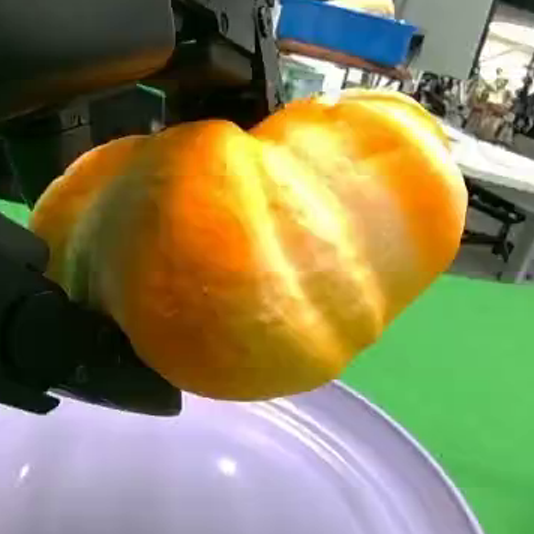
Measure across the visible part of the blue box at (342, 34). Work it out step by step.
True size: about 7.2 cm
Edge pixels: (338, 52), (349, 10)
Apparent size = sqrt((349 - 338)^2 + (52 - 10)^2) = 43 px
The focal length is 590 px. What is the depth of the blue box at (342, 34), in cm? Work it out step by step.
Distance from the camera = focal length * true size / apparent size = 590 * 7.2 / 43 = 98.8 cm
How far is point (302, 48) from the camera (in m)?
1.045
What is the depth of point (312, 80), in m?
0.974
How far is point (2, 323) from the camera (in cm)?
9.6
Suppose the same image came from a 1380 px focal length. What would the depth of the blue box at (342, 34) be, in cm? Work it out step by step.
Distance from the camera = focal length * true size / apparent size = 1380 * 7.2 / 43 = 231.1 cm
